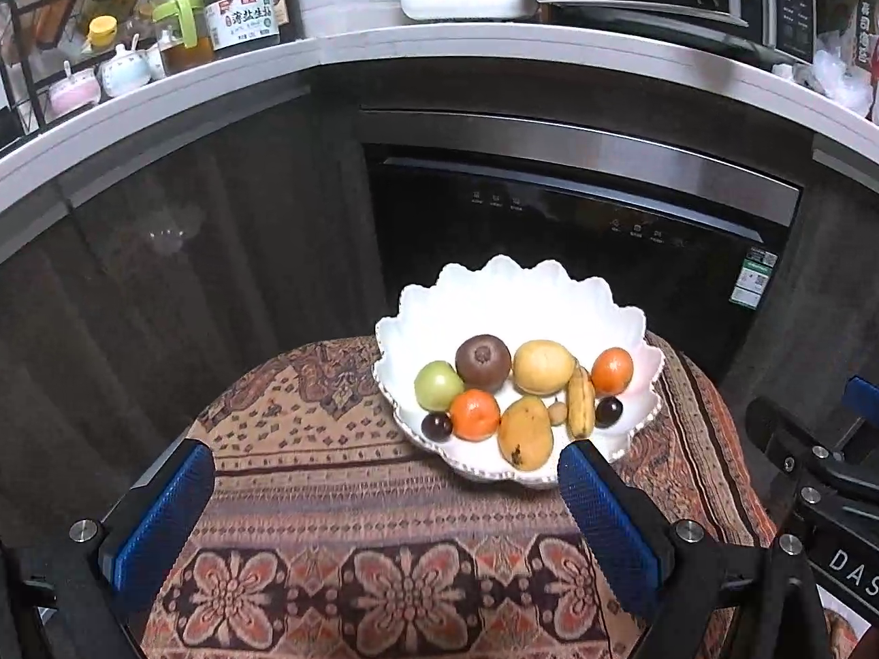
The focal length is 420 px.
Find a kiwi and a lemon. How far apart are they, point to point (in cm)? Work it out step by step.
Kiwi: at (483, 361), depth ~ 37.7 cm
Lemon: at (543, 367), depth ~ 37.6 cm
Offset in the image plane ~ 6.1 cm
Depth offset = 37.7 - 37.6 = 0.1 cm
Total distance = sqrt(offset in the image plane**2 + depth offset**2) = sqrt(6.1**2 + 0.1**2) = 6.1 cm
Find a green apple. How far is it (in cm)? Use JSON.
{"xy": [438, 385], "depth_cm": 38.4}
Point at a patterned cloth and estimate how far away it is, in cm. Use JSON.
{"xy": [336, 515], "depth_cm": 34.3}
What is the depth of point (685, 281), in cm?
43.7
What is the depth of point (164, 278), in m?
0.411
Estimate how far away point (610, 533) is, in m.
0.076
